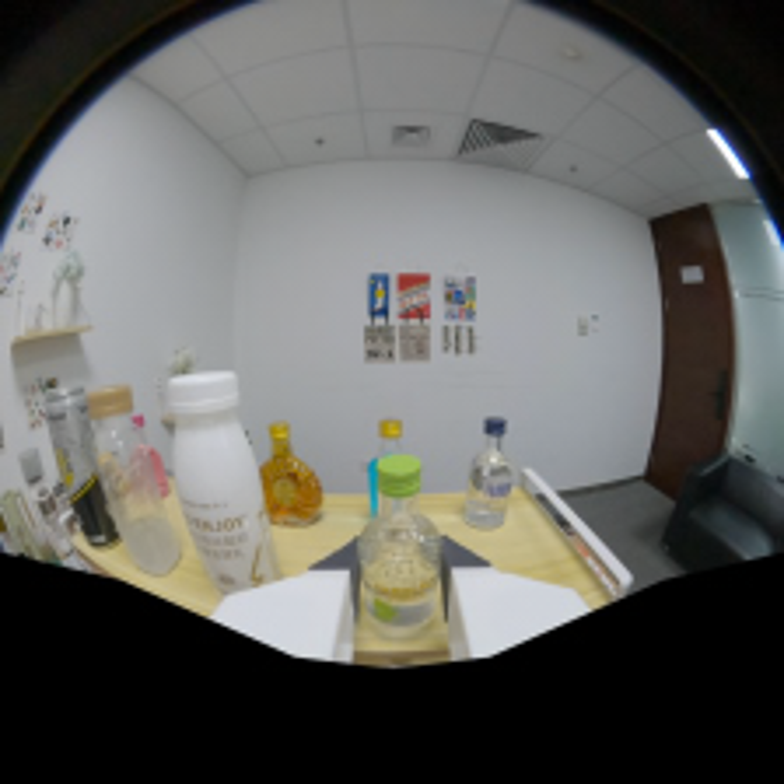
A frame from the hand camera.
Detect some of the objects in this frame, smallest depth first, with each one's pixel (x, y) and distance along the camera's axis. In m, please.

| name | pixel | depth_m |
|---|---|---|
| bottle with yellow cap | [400, 551] | 0.104 |
| white plastic bottle | [215, 470] | 0.128 |
| clear bottle tan cap | [215, 390] | 0.129 |
| clear bottle blue cap | [495, 428] | 0.239 |
| bottle with yellow cap | [390, 432] | 0.239 |
| bottle with yellow cap | [292, 488] | 0.247 |
| red poster | [414, 288] | 1.861 |

